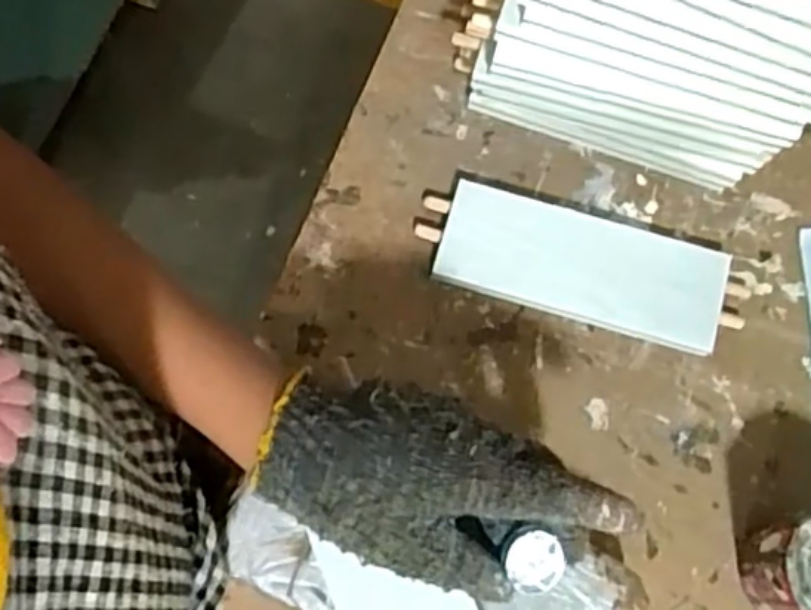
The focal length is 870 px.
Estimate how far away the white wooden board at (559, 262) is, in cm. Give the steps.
Opposite edges: (412, 226), (743, 319)
Physical size ≈ 21.1 cm
Size in the image = √((743 - 412)² + (319 - 226)²) = 344 px
Depth = focal length × physical size / size in the image = 870 × 21.1 / 344 = 53.4 cm
